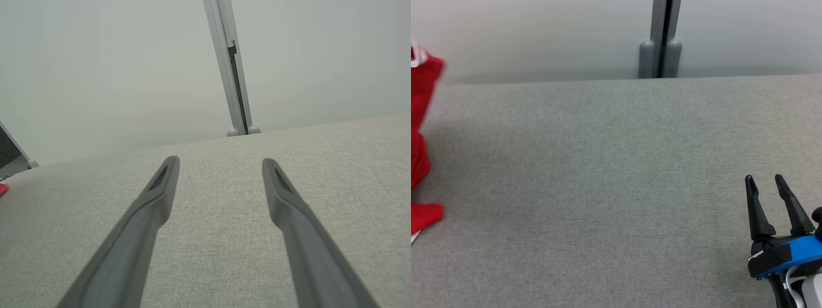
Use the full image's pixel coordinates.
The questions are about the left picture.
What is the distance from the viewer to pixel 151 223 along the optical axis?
75mm

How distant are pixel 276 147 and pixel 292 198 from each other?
25.4cm

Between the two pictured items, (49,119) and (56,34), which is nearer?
(56,34)

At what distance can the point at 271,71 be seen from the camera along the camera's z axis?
1.865 ft

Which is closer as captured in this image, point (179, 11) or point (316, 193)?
point (316, 193)

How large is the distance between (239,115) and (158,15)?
363 mm

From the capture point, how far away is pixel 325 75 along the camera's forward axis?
0.536 metres

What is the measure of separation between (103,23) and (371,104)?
0.801 metres

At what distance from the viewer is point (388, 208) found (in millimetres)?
177

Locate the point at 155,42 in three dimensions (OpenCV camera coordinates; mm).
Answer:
(-143, -320, 607)

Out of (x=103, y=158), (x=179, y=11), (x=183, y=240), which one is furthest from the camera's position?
(x=179, y=11)

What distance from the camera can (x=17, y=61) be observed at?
753 mm

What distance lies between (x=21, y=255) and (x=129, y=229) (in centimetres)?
29.8

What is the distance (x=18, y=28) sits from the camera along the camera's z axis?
2.250 feet

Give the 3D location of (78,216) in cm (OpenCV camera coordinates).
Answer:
(-17.6, 8.7, 30.2)

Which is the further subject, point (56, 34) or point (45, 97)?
point (45, 97)

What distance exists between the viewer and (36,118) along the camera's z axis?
0.878 meters

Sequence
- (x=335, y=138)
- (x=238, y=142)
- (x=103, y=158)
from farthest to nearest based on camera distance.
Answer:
(x=103, y=158) → (x=238, y=142) → (x=335, y=138)

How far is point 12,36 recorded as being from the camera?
705 mm

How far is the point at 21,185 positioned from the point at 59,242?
0.315m

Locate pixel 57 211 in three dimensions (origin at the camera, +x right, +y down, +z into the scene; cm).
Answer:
(-22.2, 8.6, 32.8)

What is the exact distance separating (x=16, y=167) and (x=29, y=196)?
182.3 cm

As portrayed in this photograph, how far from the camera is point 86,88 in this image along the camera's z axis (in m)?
0.743
